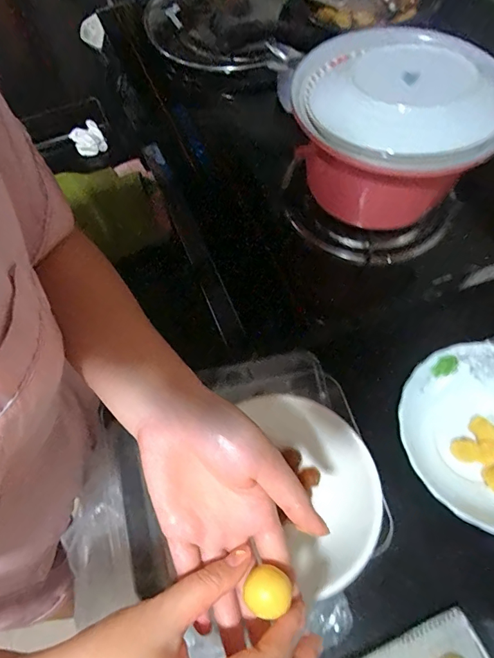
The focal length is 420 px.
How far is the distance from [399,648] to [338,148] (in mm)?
456

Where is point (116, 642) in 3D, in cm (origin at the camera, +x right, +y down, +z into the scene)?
(-6.7, 16.2, 20.1)

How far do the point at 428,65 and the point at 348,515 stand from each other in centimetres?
43.4

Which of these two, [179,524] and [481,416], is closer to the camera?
[179,524]

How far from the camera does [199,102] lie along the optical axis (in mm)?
697

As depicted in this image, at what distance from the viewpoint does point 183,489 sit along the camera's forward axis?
250mm

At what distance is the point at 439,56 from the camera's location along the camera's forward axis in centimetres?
42.9

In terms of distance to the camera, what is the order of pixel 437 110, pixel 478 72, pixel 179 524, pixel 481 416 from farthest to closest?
pixel 481 416 → pixel 478 72 → pixel 437 110 → pixel 179 524

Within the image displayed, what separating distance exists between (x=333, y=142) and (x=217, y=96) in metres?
0.39

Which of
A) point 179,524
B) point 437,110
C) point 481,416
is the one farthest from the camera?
point 481,416

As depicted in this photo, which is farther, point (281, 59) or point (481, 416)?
point (281, 59)

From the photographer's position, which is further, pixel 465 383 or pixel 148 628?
pixel 465 383

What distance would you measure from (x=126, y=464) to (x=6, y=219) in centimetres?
28.5

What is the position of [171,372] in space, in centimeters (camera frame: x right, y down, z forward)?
(-5.1, 3.0, 28.1)

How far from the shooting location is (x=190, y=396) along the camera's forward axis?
260 millimetres

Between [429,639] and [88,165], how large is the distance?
774 millimetres

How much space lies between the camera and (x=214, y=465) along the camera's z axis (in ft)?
0.81

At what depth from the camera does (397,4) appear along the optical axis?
55.8cm

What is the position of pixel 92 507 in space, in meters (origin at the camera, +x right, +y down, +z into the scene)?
(-0.155, 0.180, 0.403)

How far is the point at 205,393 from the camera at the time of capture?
0.861 ft

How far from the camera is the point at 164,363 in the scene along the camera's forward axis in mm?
288

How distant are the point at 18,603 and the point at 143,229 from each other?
0.51 metres

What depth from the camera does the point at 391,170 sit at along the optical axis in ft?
1.24
